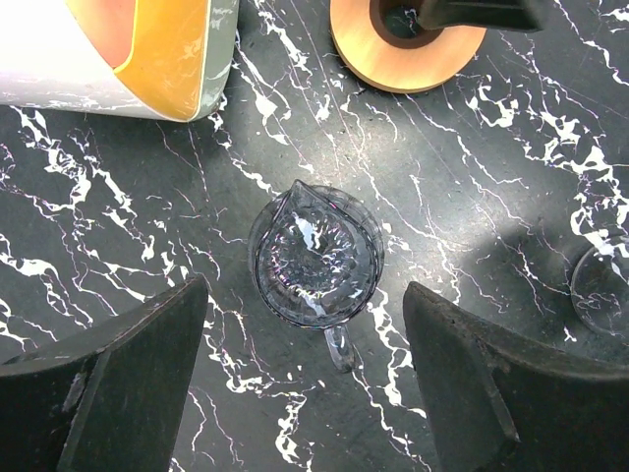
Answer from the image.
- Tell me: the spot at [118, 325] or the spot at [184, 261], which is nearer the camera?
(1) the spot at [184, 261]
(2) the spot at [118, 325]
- (2) the spot at [118, 325]
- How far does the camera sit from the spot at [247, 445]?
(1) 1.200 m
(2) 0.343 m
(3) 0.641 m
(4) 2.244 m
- (2) 0.343 m
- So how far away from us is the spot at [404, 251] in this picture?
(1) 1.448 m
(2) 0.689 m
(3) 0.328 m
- (3) 0.328 m
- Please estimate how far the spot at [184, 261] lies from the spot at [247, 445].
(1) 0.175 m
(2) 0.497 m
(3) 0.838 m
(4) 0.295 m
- (1) 0.175 m
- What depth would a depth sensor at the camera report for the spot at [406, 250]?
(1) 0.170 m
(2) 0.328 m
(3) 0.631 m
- (2) 0.328 m
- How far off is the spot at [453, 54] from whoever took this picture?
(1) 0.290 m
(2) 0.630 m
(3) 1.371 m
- (1) 0.290 m
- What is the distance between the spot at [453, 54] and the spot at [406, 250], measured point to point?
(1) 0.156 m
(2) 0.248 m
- (1) 0.156 m
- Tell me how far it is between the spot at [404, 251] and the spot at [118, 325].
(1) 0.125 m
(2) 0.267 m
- (2) 0.267 m
